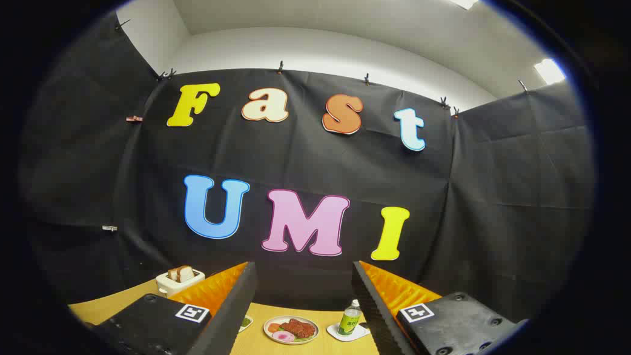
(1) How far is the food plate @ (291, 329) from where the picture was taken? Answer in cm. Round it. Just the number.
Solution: 49
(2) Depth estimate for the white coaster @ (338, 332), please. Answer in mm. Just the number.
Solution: 489
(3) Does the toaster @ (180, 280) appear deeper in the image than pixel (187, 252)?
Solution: No.
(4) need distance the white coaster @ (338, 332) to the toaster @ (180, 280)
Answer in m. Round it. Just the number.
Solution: 0.63
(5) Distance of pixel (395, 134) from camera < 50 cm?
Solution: No.
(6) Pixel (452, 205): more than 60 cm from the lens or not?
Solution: Yes.
